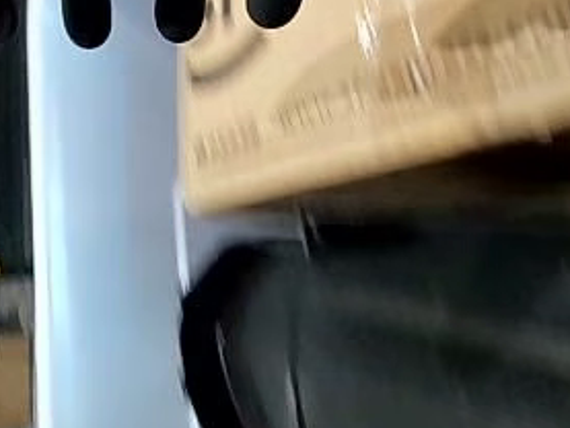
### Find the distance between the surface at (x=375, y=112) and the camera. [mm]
217 mm.

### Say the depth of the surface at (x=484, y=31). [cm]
18.2 cm.

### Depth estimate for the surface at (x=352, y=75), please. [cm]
22.2 cm.

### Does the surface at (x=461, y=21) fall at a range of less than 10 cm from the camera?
No.

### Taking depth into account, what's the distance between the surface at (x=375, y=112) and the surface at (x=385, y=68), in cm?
1.5 cm.

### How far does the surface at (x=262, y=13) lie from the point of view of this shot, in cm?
15.7 cm.

